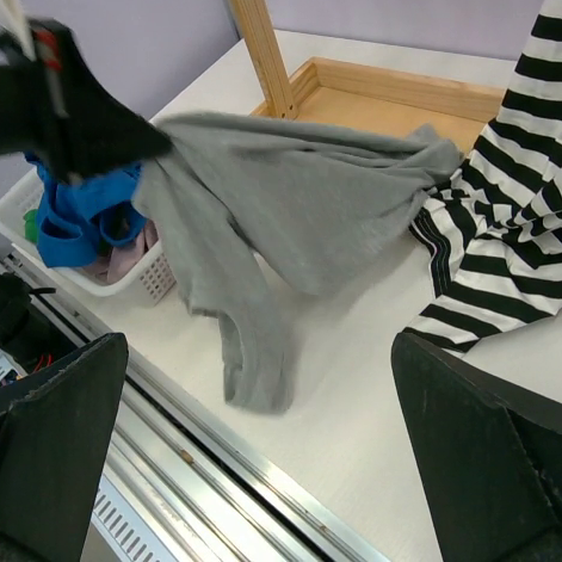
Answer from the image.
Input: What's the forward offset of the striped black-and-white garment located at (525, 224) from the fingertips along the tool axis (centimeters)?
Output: Approx. 23.6 centimeters.
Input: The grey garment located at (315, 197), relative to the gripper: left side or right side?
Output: Right, judging by the image.
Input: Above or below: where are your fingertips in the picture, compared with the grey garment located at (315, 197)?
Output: In the picture, the fingertips are below the grey garment located at (315, 197).
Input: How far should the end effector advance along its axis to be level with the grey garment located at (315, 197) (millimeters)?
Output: Around 276 millimeters forward.
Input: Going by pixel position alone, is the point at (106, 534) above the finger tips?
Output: No.
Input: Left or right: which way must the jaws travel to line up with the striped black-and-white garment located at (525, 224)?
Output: Going by the photo, right.
